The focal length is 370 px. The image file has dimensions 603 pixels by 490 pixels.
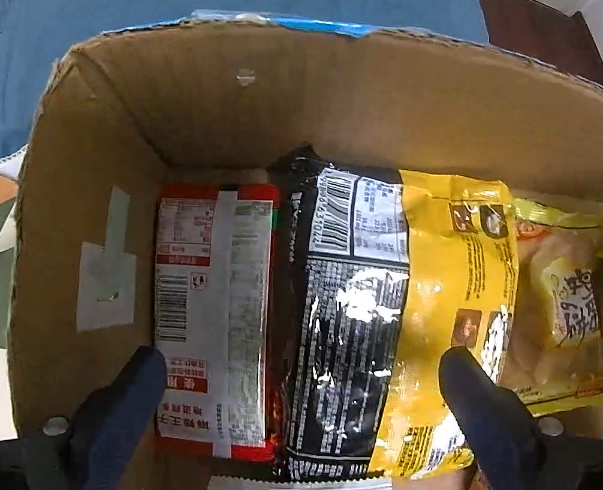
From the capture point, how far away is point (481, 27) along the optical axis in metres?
0.653

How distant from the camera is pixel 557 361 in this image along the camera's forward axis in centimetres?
14.2

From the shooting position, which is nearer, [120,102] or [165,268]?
[120,102]

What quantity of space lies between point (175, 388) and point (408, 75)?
15.9cm

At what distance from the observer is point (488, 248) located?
0.149m

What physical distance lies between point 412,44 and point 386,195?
0.261 ft

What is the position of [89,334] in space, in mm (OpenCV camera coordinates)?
(-71, 29, 107)

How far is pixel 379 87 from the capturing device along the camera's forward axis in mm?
103

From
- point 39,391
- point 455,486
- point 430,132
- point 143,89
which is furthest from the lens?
point 455,486

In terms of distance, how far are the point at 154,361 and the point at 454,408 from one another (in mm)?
88

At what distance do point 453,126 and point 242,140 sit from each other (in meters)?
0.081

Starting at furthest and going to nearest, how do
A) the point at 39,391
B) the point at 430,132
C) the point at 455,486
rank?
the point at 455,486, the point at 430,132, the point at 39,391

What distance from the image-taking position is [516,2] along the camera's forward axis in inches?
51.90

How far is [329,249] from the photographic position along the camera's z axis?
143mm

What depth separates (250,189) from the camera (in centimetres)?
16.7

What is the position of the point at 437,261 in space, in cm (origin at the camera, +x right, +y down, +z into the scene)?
(5.5, 0.6, 14.2)

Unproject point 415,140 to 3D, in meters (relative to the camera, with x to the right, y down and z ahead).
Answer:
(0.044, -0.041, 0.136)

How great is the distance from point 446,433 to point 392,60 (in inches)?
5.76

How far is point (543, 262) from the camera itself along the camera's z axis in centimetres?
15.0

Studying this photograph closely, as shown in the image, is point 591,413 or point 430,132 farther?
point 591,413

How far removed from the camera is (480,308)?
0.467 ft

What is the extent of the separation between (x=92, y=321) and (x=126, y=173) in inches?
2.22
